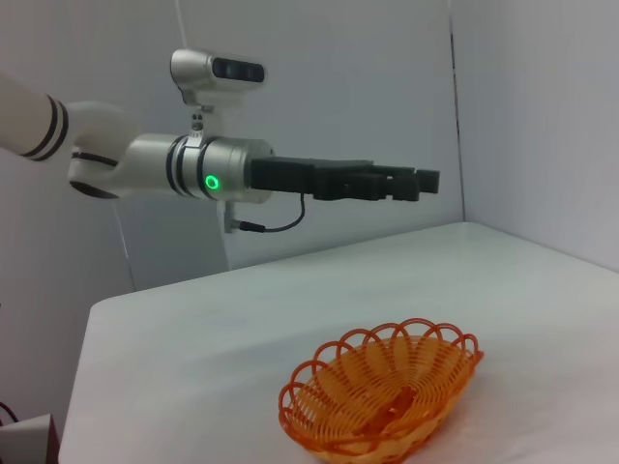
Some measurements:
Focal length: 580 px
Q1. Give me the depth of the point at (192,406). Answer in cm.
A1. about 50.4 cm

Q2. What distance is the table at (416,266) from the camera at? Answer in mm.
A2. about 776 mm

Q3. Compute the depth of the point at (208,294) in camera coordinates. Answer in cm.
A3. about 78.4 cm

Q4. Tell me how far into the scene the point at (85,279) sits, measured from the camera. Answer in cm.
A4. about 119.2 cm

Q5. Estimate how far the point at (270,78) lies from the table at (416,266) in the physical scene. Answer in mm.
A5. about 339 mm

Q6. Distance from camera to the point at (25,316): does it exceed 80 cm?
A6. yes

